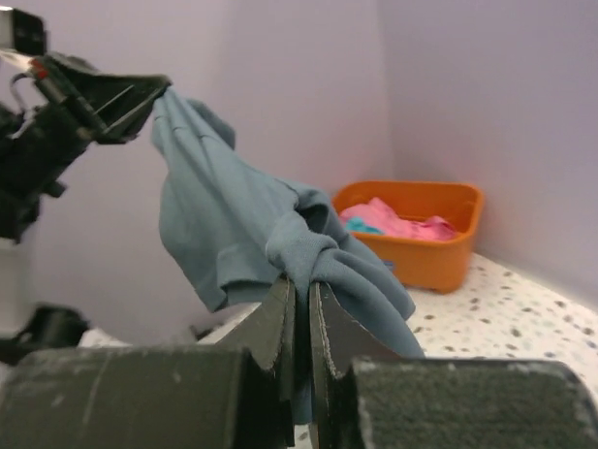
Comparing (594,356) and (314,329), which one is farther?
(594,356)

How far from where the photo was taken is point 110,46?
27.72 inches

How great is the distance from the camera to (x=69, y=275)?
80.6 cm

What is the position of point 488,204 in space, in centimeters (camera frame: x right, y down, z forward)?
(46.7, -5.0, 92.5)

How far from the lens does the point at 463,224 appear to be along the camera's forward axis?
1.006m

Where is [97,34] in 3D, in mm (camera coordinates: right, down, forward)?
(-359, -338, 688)

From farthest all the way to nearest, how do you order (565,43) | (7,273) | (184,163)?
(565,43), (7,273), (184,163)

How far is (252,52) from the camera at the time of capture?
83.7 centimetres

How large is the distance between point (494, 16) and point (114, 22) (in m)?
0.706

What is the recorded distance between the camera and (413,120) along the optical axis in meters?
1.028

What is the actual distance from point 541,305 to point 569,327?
6.9 cm

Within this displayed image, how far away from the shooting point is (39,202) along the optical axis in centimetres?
47.4

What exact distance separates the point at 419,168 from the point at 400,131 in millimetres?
118

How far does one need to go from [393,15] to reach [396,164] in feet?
1.346

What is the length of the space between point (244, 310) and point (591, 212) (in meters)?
0.834

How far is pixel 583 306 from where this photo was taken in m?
0.774

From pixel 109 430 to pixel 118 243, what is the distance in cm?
89.0

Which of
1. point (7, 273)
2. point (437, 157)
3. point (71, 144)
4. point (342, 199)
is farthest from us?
point (342, 199)

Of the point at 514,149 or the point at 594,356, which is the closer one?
the point at 594,356

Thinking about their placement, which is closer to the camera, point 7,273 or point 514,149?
point 7,273

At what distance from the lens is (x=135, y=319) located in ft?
3.034

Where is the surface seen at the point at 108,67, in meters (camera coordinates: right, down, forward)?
(-0.353, -0.290, 0.713)

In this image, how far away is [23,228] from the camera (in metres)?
0.470
